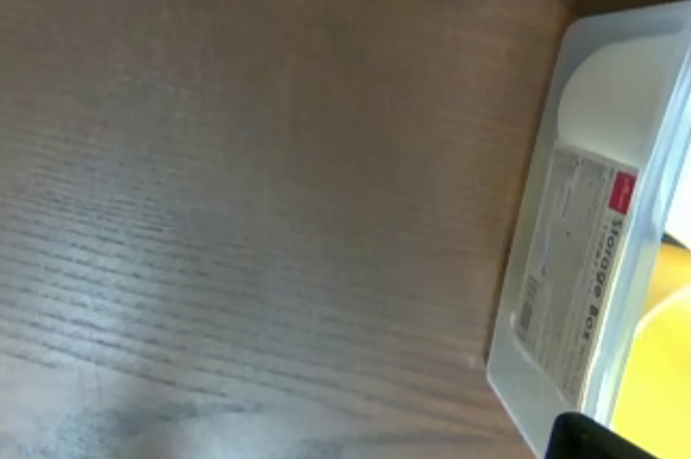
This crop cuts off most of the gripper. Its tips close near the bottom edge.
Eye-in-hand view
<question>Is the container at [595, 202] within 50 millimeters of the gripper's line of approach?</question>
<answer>no</answer>
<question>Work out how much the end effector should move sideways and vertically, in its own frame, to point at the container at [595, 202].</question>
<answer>right by 114 millimeters; down by 27 millimeters</answer>
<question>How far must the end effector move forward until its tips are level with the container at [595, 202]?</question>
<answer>135 millimeters</answer>
